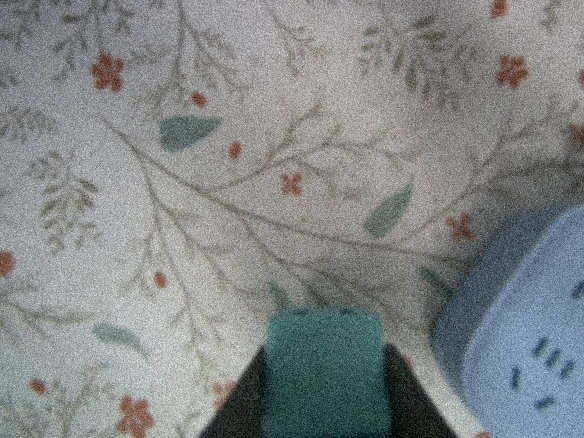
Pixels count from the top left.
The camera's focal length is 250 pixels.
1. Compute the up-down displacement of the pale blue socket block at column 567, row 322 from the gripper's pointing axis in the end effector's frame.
1.3 cm up
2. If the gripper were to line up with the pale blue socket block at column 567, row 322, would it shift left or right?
Right
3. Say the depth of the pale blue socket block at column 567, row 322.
9.3 cm
